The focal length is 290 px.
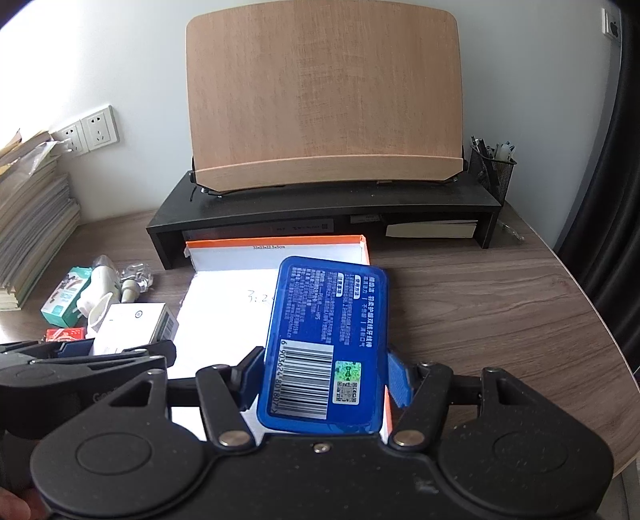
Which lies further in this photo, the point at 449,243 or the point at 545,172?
the point at 545,172

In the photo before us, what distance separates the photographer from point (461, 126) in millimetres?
362

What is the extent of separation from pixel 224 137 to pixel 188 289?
0.21 meters

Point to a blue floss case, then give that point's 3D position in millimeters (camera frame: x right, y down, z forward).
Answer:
(326, 339), at (2, 25, 127)

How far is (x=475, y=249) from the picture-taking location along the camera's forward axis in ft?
1.34

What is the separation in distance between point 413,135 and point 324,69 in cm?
15.4

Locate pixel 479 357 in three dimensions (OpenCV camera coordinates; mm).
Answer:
(168, 81, 278)

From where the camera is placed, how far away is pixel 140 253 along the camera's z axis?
443 millimetres

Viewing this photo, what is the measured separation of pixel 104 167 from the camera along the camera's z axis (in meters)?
0.48

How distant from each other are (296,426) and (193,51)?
0.46 metres

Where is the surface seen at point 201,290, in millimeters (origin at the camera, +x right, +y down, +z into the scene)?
(-155, 12, 367)

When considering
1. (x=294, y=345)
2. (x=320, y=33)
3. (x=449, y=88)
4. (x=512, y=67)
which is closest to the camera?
(x=294, y=345)

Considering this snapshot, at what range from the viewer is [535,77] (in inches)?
15.16

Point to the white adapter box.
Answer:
(133, 326)

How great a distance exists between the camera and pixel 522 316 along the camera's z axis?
311 mm

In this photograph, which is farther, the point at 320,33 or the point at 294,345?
the point at 320,33

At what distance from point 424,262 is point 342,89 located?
0.26 meters

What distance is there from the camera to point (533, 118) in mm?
449

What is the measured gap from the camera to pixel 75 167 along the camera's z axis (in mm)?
467
